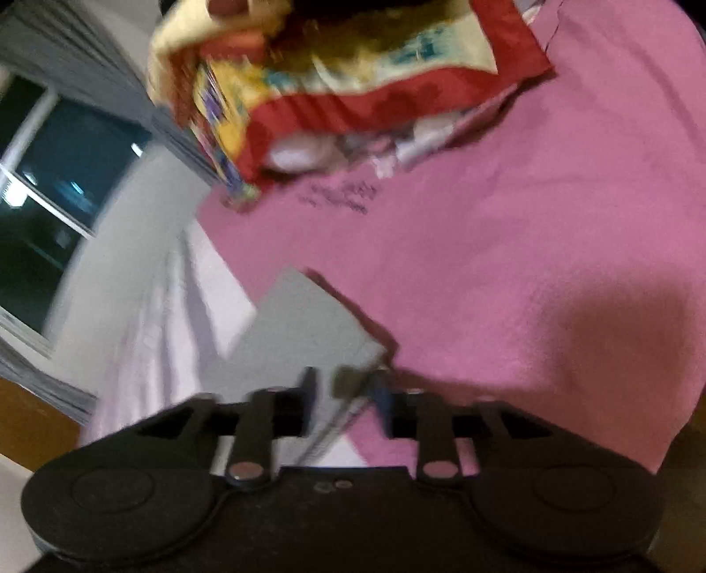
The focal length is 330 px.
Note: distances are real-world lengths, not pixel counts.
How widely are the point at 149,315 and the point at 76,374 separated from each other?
1371 millimetres

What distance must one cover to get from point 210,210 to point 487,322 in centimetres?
102.5

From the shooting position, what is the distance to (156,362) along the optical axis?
1.771ft

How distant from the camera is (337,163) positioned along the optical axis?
14.64 inches

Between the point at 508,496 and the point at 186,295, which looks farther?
the point at 186,295

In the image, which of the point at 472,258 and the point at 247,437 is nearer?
the point at 247,437

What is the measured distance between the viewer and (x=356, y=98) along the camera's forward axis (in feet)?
0.952

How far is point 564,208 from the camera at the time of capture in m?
0.145

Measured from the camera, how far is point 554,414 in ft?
0.344

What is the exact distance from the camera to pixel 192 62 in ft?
1.098

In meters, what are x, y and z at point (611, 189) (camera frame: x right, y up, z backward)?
(0.142, 0.060, -0.126)

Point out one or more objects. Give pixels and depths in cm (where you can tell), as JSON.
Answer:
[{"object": "red-and-yellow patterned blanket", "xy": [353, 79], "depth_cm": 28.2}, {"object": "bedcover", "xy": [508, 247], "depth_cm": 16.1}, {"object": "dark window", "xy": [58, 185]}, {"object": "pants", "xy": [305, 326]}]

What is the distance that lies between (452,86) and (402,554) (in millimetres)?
306

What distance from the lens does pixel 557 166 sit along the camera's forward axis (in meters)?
0.159

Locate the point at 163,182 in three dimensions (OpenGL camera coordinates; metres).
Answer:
(-1.112, 0.704, -1.613)

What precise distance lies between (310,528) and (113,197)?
2110mm

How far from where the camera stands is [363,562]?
3.5 cm
